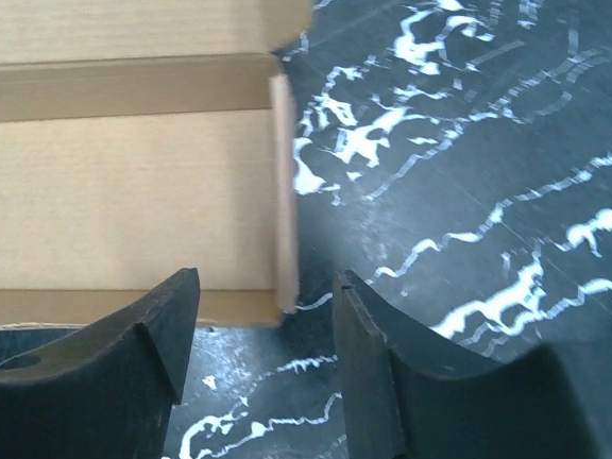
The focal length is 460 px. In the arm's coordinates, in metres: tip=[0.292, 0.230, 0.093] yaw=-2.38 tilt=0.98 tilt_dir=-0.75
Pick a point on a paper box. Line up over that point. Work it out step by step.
Paper box: pixel (65, 124)
Spot straight below the gripper: (281, 277)
Offset right in the picture ≈ -0.112 m
Offset up in the picture ≈ 0.078 m
Picture right, in the arm's axes = (cos(yaw), sin(yaw)) = (cos(-2.38), sin(-2.38)) = (-0.724, -0.690)
Picture up, in the arm's axes = (-sin(yaw), cos(yaw)) = (0.690, -0.724)
Move = offset right × picture right + offset up × picture up = -0.112 × (-0.724, -0.690) + 0.078 × (0.690, -0.724) = (0.135, 0.021) m
New position = tip + move = (0.292, 0.230) + (0.135, 0.021) = (0.427, 0.251) m
Length of the move = √(0.135² + 0.021²) = 0.137 m
Already lined up (within 0.02 m)? 0.137 ≥ 0.02, so no
